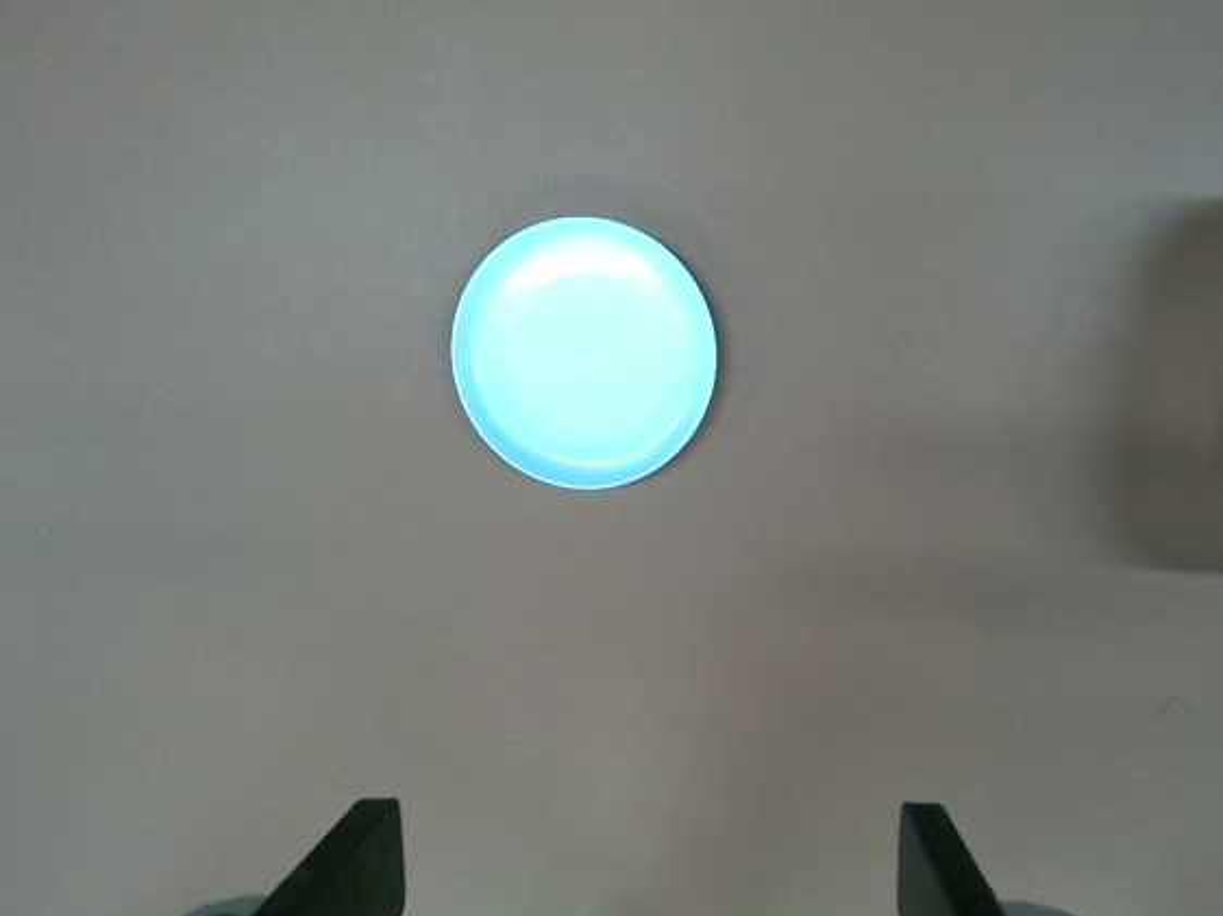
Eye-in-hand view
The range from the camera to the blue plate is 23.3 inches.
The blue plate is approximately 7.2 inches in width.
